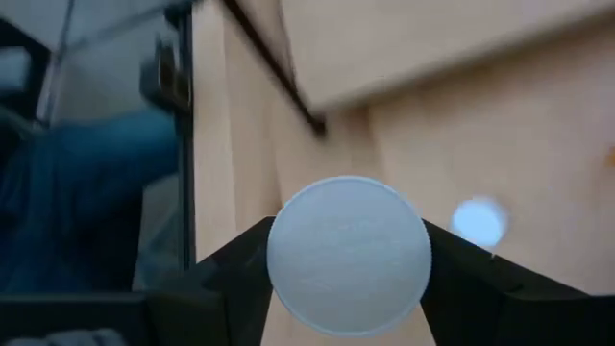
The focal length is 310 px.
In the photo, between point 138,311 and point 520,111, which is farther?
point 520,111

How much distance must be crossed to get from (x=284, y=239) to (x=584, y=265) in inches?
8.52

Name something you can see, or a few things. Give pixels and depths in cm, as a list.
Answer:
- orange white-capped bottle [348, 255]: 8.7 cm

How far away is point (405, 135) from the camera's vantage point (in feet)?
0.859

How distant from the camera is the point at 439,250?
80mm

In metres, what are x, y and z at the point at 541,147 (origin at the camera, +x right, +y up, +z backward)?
(0.170, 0.020, -0.226)

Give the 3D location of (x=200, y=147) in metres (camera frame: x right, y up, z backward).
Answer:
(-0.116, 0.029, -0.329)

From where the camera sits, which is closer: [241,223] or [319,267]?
[319,267]

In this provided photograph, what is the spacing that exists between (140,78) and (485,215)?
32.6 centimetres

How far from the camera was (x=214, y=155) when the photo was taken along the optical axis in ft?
1.049

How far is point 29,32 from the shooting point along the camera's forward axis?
2149 millimetres

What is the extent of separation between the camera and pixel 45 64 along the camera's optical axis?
6.944 ft

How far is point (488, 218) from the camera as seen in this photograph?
6.57 inches

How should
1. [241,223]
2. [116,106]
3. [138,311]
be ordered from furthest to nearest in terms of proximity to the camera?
[116,106] > [241,223] > [138,311]

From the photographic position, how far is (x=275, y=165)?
293mm

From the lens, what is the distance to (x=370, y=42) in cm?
24.7

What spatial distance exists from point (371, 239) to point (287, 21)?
25.4cm

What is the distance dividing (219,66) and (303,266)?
32.6 cm
